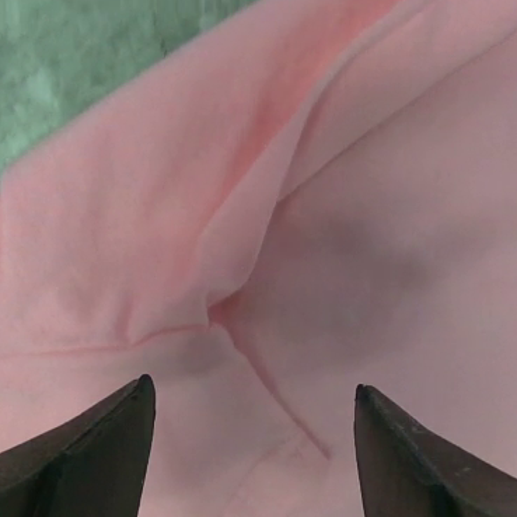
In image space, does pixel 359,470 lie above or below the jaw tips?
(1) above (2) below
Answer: (2) below
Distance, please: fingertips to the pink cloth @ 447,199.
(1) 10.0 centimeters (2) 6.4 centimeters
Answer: (1) 10.0 centimeters
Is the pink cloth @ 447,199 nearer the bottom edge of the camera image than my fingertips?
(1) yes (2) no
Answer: (2) no
